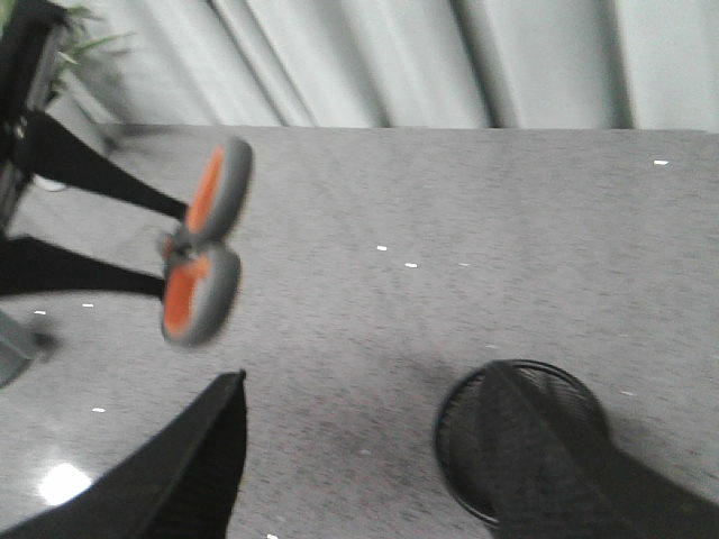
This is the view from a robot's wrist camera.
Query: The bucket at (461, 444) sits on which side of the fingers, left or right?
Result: Right.
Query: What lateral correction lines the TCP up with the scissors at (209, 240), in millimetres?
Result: Left by 60 millimetres.
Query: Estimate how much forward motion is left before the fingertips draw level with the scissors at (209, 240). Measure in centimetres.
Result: 11.0 centimetres.
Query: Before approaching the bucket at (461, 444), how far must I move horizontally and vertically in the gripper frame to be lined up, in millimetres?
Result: Right by 56 millimetres, then down by 135 millimetres.
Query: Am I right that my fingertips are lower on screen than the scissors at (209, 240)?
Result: Yes.
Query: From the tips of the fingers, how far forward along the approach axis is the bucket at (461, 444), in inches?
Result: 6.0 inches.
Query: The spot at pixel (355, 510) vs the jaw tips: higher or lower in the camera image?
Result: Lower.
